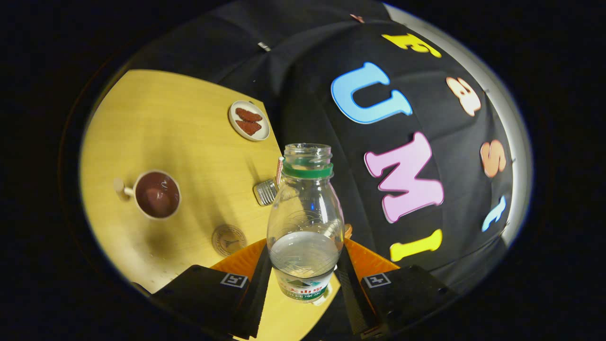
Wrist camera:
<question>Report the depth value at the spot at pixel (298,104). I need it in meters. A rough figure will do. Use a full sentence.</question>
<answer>The camera is separated from the spot at pixel (298,104) by 0.66 m.</answer>
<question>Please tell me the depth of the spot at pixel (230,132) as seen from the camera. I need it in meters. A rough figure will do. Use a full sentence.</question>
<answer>In this image, the depth of the spot at pixel (230,132) is roughly 0.47 m.</answer>
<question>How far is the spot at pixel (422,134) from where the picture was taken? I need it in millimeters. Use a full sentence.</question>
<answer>The distance from the camera to the spot at pixel (422,134) is 483 mm.</answer>
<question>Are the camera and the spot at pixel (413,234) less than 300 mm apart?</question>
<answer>No</answer>
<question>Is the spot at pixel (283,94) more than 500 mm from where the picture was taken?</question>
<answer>Yes</answer>
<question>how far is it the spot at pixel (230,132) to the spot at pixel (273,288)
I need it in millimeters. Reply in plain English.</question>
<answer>Straight-line distance, the spot at pixel (230,132) to the spot at pixel (273,288): 587 mm.</answer>
